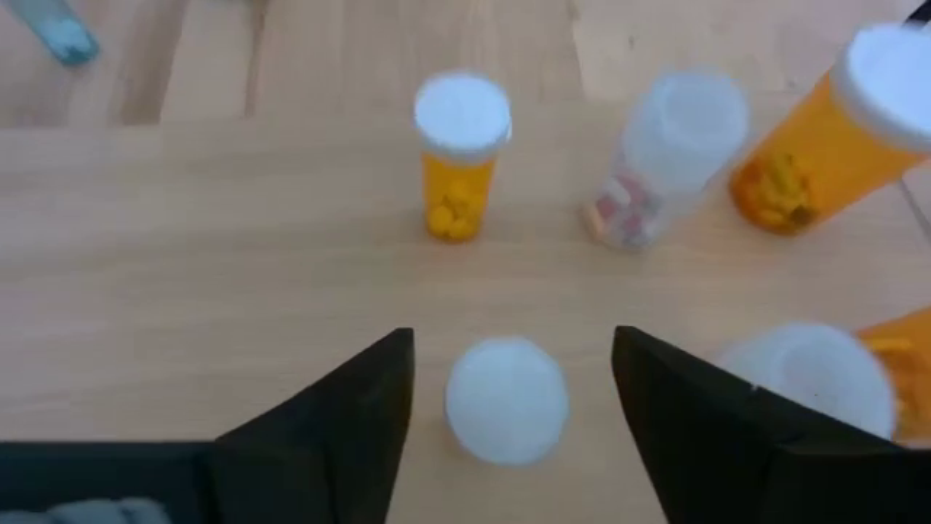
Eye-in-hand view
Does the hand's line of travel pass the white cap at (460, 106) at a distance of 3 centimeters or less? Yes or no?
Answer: no
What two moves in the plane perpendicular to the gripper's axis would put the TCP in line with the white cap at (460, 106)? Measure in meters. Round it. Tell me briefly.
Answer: Move 0.01 meters left and 0.05 meters up.
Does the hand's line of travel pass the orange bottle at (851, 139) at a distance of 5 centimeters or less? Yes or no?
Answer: no
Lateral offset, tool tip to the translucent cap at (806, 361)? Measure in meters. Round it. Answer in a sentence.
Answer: Taken left-right from the claw, the translucent cap at (806, 361) is located 0.07 meters right.
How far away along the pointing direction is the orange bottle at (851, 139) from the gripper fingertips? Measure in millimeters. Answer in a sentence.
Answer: Measured along the approach axis, the fingertips are short of the orange bottle at (851, 139) by 55 millimeters.
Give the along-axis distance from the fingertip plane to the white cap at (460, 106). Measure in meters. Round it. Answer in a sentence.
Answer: Along the gripper's pointing direction, the white cap at (460, 106) lies ahead of the fingertips by 0.04 meters.
